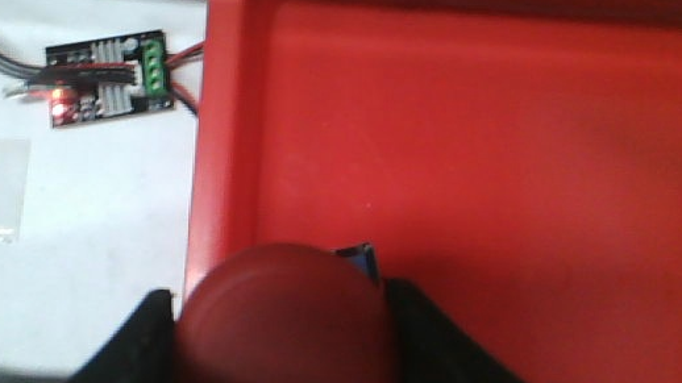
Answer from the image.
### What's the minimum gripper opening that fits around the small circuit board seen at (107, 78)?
5 cm.

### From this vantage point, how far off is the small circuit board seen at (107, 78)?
26 cm.

